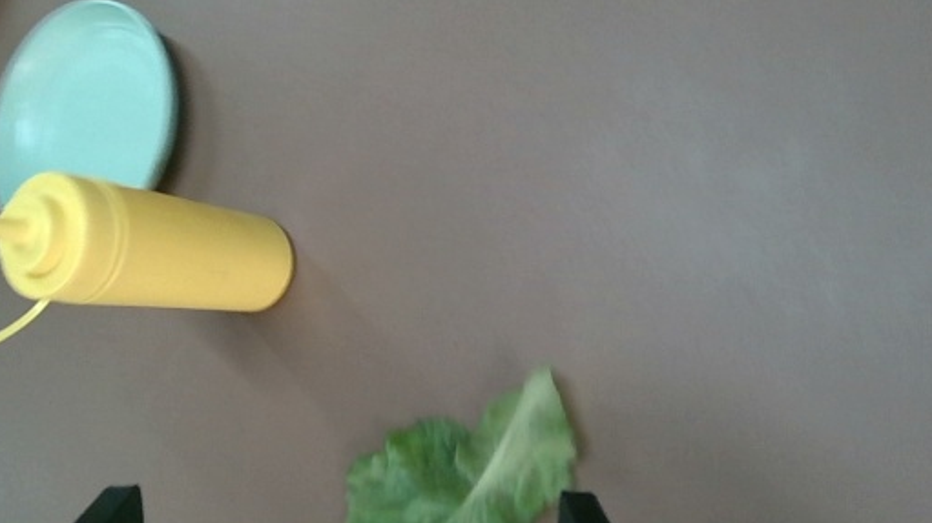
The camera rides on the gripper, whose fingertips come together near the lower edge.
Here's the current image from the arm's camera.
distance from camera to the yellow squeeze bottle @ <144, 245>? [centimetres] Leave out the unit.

35.1

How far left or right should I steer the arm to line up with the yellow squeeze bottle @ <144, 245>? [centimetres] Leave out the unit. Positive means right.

-11.6

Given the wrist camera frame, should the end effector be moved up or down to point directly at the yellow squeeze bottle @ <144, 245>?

up

